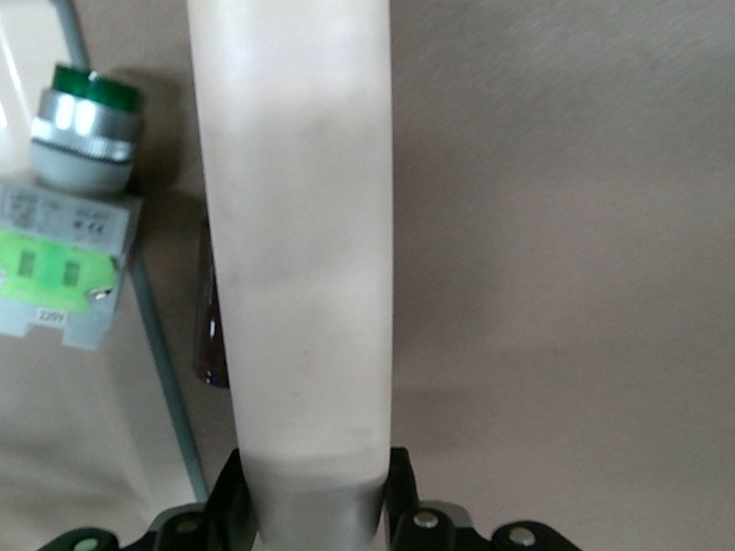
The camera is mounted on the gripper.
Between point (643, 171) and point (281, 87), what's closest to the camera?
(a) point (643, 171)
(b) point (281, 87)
b
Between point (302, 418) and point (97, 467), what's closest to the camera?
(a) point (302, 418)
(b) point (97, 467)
a
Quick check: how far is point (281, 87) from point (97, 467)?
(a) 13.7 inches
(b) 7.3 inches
b
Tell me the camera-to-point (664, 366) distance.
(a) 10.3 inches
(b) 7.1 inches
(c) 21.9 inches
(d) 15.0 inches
b
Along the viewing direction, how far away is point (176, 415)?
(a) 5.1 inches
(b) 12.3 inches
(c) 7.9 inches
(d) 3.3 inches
c
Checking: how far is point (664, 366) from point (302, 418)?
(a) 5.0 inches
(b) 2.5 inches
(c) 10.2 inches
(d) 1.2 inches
a
